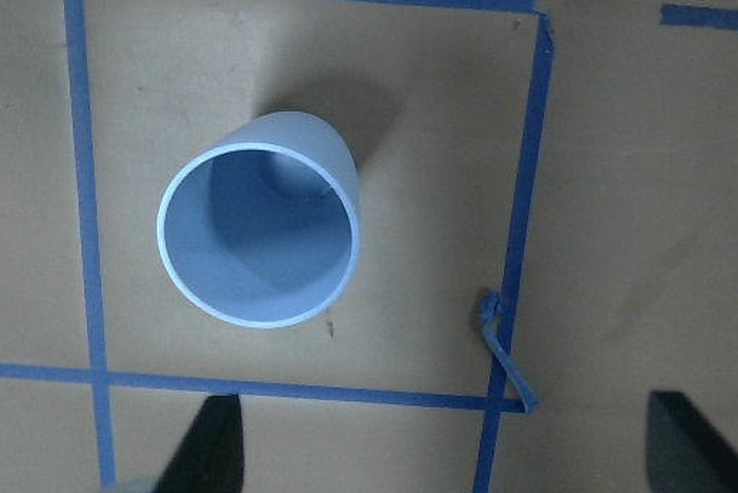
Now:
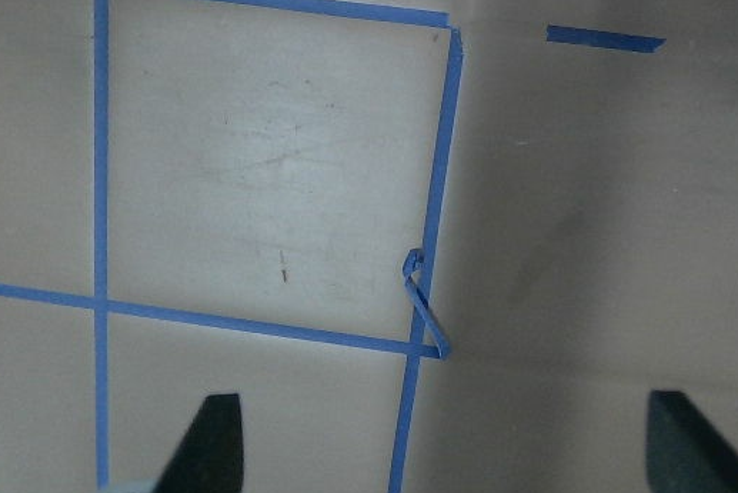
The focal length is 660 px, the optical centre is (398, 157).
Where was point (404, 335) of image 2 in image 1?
[481, 389]
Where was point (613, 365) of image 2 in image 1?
[728, 405]
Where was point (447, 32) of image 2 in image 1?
[533, 18]
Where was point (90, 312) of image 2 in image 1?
[87, 387]
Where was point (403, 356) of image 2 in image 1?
[479, 413]
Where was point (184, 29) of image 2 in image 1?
[188, 29]
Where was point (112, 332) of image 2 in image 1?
[116, 409]
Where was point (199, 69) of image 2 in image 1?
[210, 81]
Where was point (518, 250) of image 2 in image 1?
[620, 282]
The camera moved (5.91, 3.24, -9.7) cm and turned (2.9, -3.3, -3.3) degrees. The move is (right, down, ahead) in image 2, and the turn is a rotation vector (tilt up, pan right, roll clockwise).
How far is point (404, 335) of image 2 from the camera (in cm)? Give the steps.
Same point in image 1: (481, 389)
Lens distortion: small
Corrected for the turn = (481, 389) rotated by (-2.9, 3.3, 3.3) degrees = (507, 435)
Parallax in x = 507 - 404 = 103 px
Pixels from centre = 507 - 398 = 109 px
Depth = (focal length · move right - pixels from centre · move ahead) / parallax = (660 · 5.91 - 109 · (-9.7)) / 103 = (3900.6 - (-1057.3)) / 103 = 4957.9 / 103 = 48.1 cm
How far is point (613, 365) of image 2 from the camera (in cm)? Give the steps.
Same point in image 1: (728, 405)
Lens distortion: small
Corrected for the turn = (728, 405) rotated by (-2.9, 3.3, 3.3) degrees = (768, 473)
Parallax in x = 768 - 613 = 155 px
Pixels from centre = 768 - 398 = 370 px
Depth = (focal length · move right - pixels from centre · move ahead) / parallax = (660 · 5.91 - 370 · (-9.7)) / 155 = (3900.6 - (-3589)) / 155 = 7489.6 / 155 = 48.3 cm
